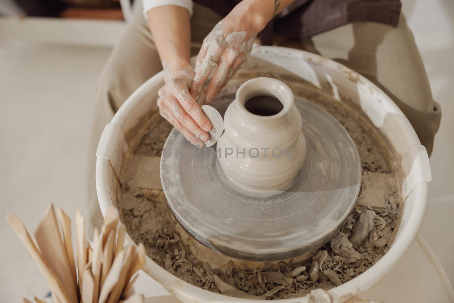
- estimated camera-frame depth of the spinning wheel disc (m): 0.70
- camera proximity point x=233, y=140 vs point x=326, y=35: point x=233, y=140
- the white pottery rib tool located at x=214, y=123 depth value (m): 0.69
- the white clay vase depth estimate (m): 0.64
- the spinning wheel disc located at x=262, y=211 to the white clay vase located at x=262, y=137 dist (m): 0.13
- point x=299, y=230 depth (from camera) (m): 0.68
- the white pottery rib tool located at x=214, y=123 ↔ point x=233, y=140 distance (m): 0.05
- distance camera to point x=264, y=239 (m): 0.68
